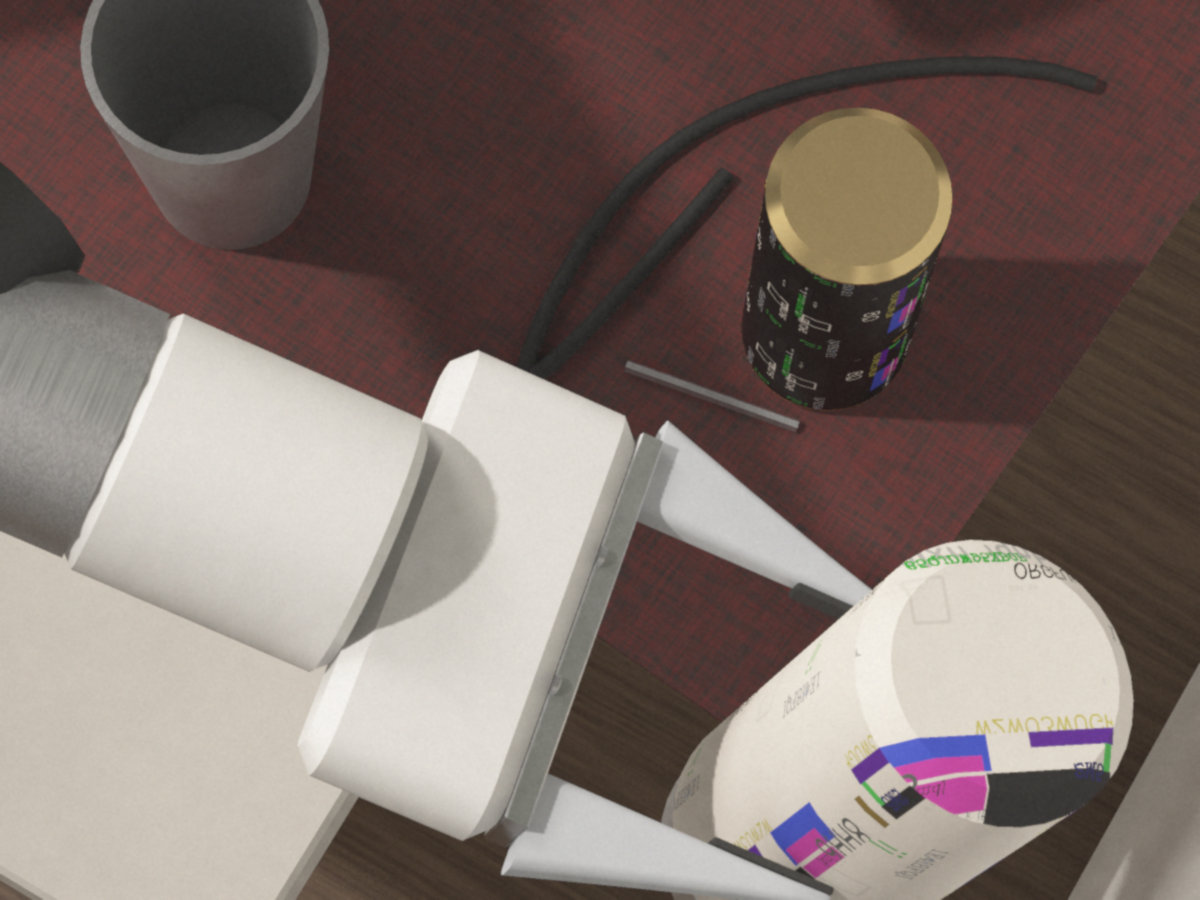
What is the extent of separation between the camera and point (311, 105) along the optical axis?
1131 mm

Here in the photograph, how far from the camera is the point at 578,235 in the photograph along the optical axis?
4.043ft

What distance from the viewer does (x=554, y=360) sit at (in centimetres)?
121.9

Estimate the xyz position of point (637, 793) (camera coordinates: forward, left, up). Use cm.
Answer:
(189.2, -1.8, -16.7)

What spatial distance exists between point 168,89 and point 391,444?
37.0cm

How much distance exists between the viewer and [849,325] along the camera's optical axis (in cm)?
113.3

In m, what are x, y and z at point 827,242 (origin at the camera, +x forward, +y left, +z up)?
(1.095, -0.064, 0.058)

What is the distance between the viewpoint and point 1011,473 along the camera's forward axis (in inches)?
76.38

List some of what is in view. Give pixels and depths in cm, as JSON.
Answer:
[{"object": "can", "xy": [843, 256], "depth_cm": 109.4}]

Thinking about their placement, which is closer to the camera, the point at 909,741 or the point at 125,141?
the point at 909,741

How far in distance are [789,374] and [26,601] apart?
0.806 feet

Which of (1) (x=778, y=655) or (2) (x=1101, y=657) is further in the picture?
(1) (x=778, y=655)

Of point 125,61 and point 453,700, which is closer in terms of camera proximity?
point 453,700

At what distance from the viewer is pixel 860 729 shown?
33.18 inches

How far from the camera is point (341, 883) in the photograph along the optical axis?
1.878 m

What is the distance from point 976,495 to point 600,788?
70.4 centimetres

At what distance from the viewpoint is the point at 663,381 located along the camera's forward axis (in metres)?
1.220

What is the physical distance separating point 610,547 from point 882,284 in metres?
0.221
